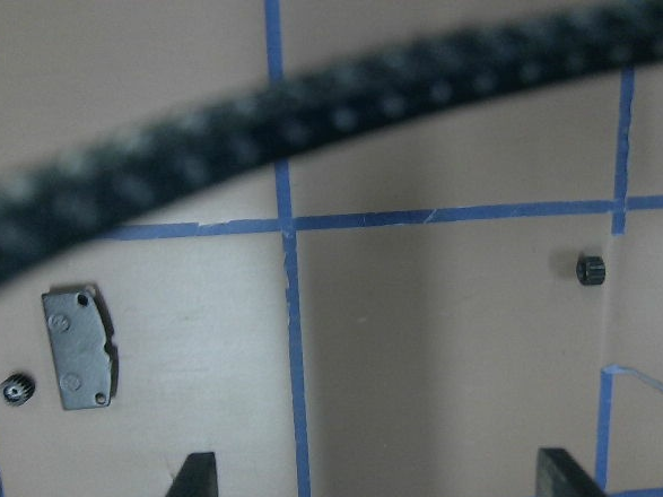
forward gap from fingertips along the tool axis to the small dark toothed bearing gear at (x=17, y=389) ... 0.22 m
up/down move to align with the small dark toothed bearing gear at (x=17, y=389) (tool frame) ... 0.05 m down
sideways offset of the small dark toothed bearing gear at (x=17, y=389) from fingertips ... 0.25 m left
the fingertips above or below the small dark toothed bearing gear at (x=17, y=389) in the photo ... below
